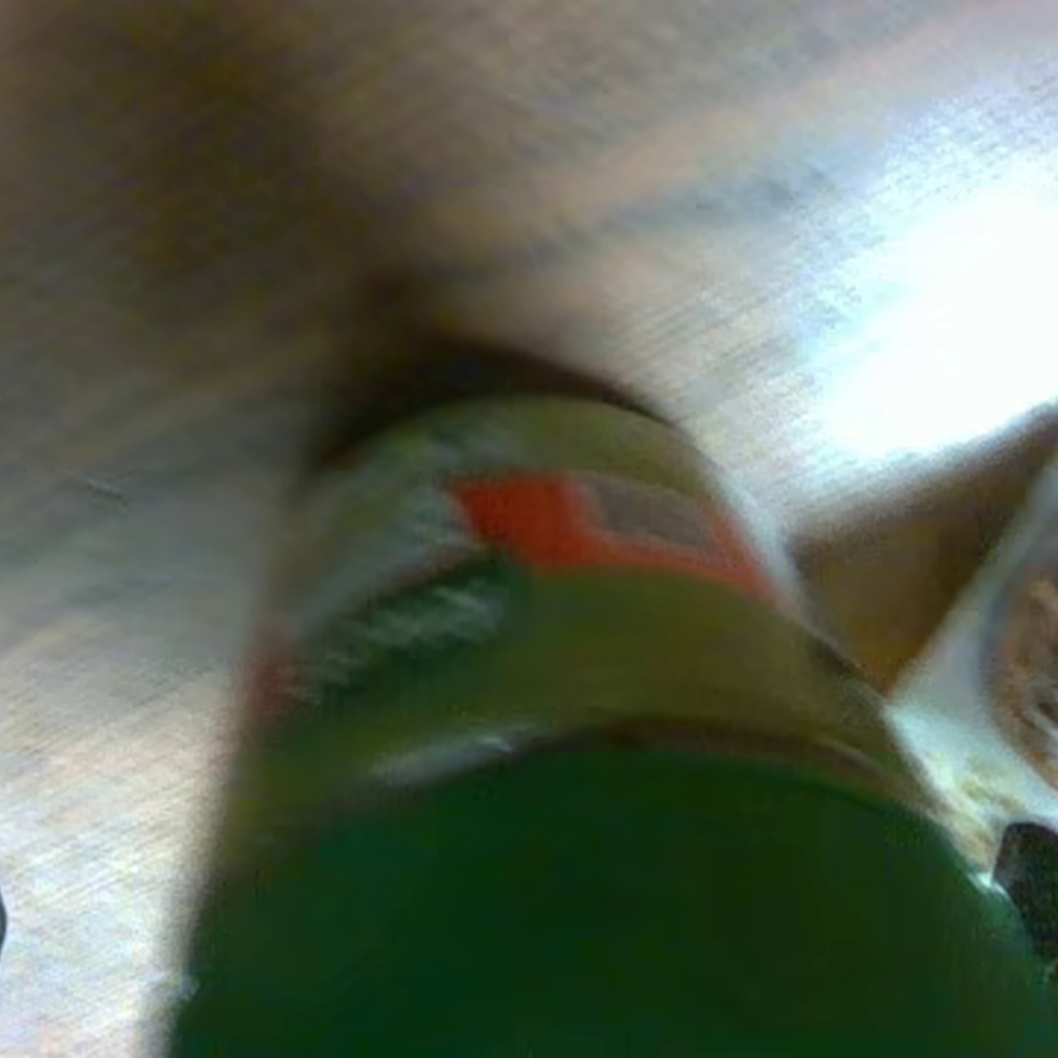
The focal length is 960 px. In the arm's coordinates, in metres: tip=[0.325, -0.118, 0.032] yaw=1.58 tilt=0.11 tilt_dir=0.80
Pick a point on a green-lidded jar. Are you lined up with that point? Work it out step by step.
Green-lidded jar: pixel (583, 850)
Going straight down, the gripper lands at: (476, 629)
Gap right in the image ~ 0.003 m
Gap up in the image ~ 0.033 m, ignoring height (the point only appears below the landing spot because of the viewpoint)
Image right, in the arm's axes = (cos(yaw), sin(yaw)) = (cos(1.58), sin(1.58)) = (-0.009, 1.000)
Image up, in the arm's axes = (-sin(yaw), cos(yaw)) = (-1.000, -0.009)
Move = gap right * image right + gap up * image up = 0.003 * (-0.009, 1.000) + 0.033 * (-1.000, -0.009) = (-0.033, 0.003) m
Target = tip + move = (0.325, -0.118) + (-0.033, 0.003) = (0.292, -0.115) m
Distance to move = sqrt((-0.033)**2 + 0.003**2) = 0.033 m
Lined up (within 0.02 m)? 0.033 >= 0.02, so no
